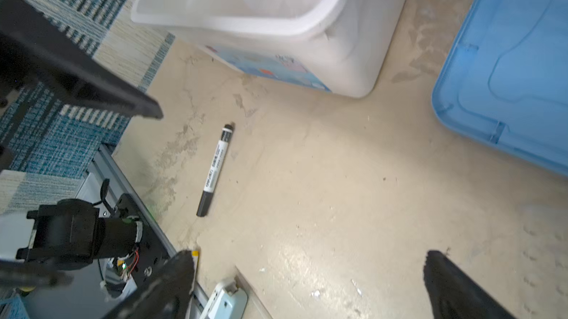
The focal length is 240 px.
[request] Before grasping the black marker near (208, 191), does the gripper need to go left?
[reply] yes
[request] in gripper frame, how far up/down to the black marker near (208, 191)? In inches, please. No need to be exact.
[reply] The gripper should go 7 in down.
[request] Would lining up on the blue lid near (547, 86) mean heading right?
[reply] yes
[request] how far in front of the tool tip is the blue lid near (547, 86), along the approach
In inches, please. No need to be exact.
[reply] It's 6 in.
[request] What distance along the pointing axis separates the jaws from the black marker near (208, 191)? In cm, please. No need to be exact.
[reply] 25 cm from the fingertips.
